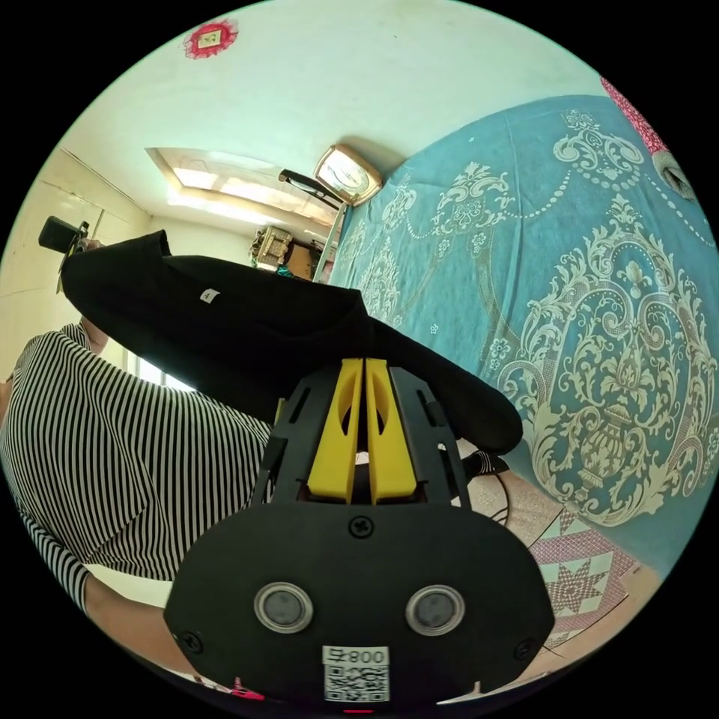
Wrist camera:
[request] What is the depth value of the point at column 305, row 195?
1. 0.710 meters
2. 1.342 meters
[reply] 2
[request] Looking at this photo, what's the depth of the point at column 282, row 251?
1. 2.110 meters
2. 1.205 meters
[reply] 1
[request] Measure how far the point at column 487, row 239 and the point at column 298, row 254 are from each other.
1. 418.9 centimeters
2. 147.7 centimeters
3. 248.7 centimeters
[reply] 3
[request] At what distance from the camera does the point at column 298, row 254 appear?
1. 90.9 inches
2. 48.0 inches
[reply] 1
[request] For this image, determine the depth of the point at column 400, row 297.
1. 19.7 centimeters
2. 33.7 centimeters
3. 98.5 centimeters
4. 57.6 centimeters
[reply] 4
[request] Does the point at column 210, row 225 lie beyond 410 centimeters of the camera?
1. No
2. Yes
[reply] 1
